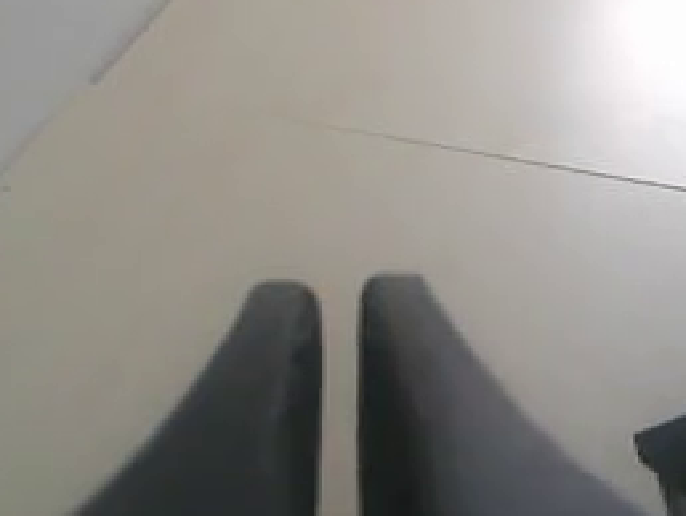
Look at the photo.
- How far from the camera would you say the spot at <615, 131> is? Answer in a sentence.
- In camera coordinates, the spot at <615, 131> has a depth of 67.5 centimeters.
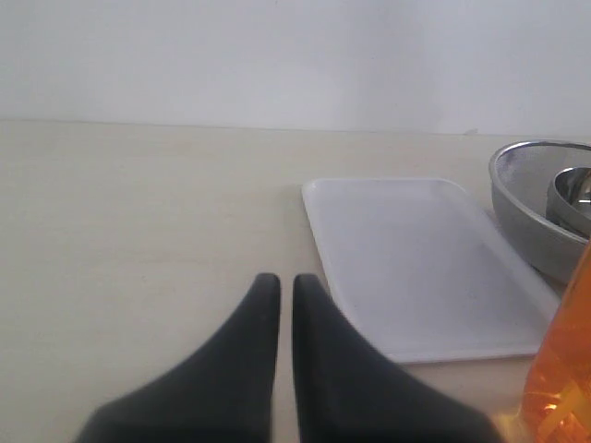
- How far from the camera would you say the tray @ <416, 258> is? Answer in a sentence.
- In camera coordinates, the tray @ <416, 258> has a depth of 42.7 centimeters.
